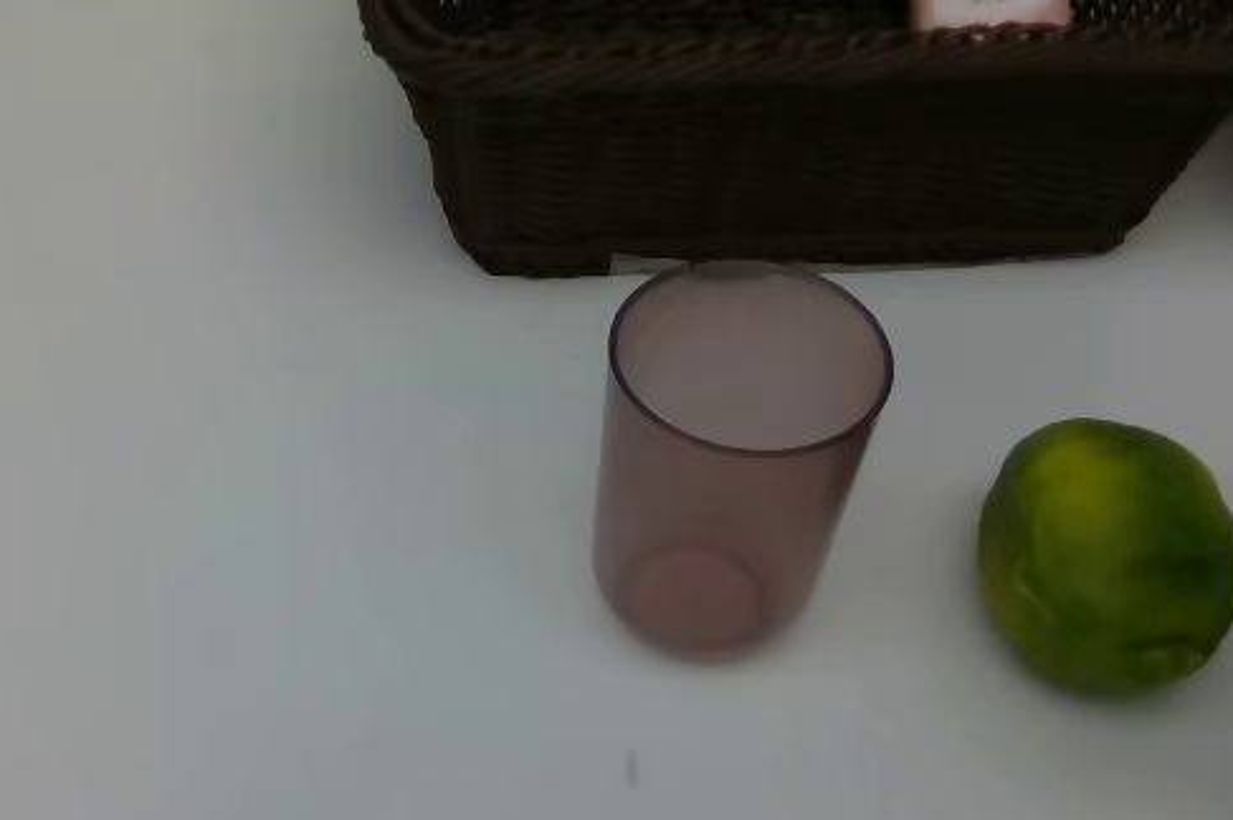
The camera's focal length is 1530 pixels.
What's the span of the mauve cup along its longest direction? In m, please. Tell me briefly.
About 0.105 m.
The mauve cup and the dark basket: which one is nearer to the camera? Tell me briefly.
The mauve cup, by the look of it.
Tell me the distance from the camera to the green fruit. In m, please. Tell me briefly.
About 0.399 m.
Quick check: width of the mauve cup? In m, please. Tell me briefly.
0.062 m, roughly.
